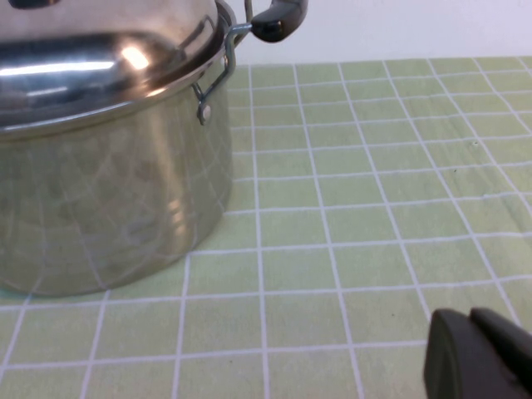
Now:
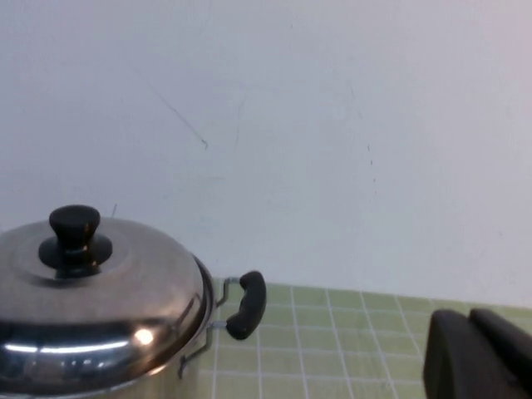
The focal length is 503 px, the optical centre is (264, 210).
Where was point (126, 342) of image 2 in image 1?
[111, 63]
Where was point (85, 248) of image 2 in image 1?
out of view
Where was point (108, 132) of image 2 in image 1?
out of view
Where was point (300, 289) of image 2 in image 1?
[350, 64]
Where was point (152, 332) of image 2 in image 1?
[147, 49]
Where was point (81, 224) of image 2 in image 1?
out of view
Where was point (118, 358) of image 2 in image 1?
[102, 82]
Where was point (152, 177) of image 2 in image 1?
out of view
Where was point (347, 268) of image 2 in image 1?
[408, 30]
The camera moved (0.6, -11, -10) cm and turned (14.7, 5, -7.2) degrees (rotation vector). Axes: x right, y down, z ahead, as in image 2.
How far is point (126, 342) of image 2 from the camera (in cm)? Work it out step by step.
Match in image 1: (111, 63)
Lens distortion: small
Corrected for the turn = (111, 63) rotated by (-14.7, -5, 7.2) degrees = (81, 173)
Disparity in y = 173 - 342 = -169 px
Pixels from centre = 173 - 210 = -37 px
Depth = (focal length * move down - pixels from centre * move ahead) / disparity = (503 * (-11) - (-37) * (-10)) / (-169) = (-5533 - 370) / (-169) = -5903 / (-169) = 34.9 cm
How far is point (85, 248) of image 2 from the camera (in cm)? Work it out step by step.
Match in image 1: out of view, so can't triangulate
Depth ≈ 38.2 cm
